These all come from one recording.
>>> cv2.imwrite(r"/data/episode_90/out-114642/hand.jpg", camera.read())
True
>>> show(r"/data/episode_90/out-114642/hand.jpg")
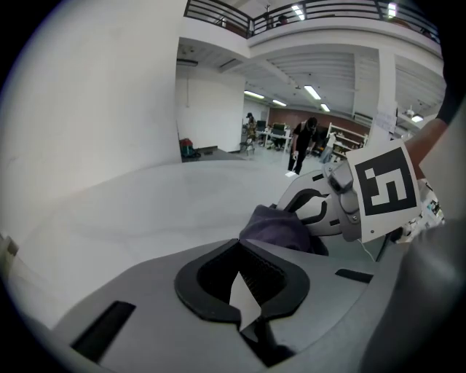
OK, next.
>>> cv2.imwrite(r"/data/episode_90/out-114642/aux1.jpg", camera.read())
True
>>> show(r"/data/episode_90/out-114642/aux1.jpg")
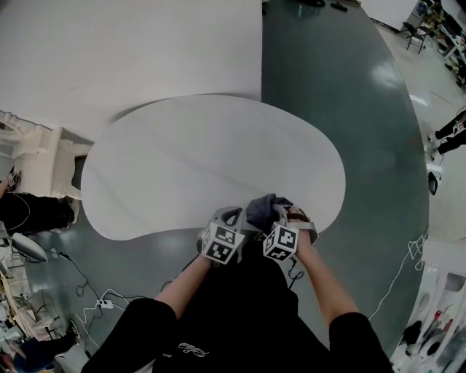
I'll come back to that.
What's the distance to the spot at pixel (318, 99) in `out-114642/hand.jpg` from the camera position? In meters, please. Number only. 2.826
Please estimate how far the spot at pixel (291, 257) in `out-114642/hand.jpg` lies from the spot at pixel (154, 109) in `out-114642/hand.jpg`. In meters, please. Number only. 0.524
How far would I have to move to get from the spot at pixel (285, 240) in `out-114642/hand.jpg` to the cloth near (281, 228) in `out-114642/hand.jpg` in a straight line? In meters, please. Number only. 0.018
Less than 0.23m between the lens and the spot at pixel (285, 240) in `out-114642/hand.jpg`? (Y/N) Y
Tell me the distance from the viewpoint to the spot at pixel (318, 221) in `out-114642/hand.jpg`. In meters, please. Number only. 0.126
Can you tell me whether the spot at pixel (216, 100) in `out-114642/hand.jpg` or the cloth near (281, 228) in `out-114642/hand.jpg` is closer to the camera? cloth near (281, 228) in `out-114642/hand.jpg`
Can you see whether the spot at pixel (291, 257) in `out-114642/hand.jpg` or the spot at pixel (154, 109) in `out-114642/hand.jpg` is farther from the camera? spot at pixel (154, 109) in `out-114642/hand.jpg`
